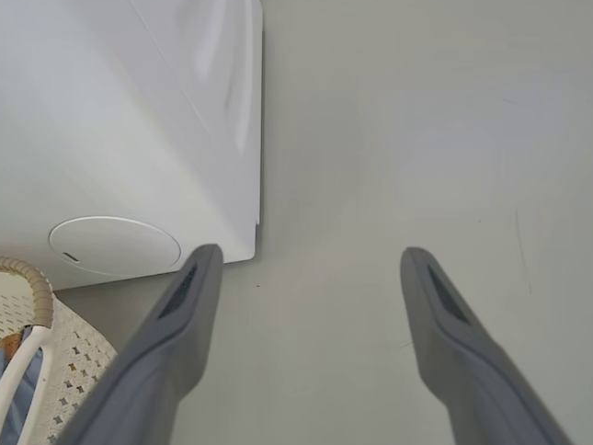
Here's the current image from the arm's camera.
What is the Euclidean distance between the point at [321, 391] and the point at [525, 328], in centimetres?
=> Straight line: 16.0 cm.
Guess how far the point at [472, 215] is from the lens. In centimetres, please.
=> It's about 40.5 cm away.
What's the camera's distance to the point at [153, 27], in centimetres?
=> Depth: 27.6 cm.
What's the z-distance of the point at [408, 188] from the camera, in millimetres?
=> That's 436 mm.
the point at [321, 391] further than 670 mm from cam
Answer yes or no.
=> No
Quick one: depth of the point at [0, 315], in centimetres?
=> Roughly 41.6 cm from the viewpoint.
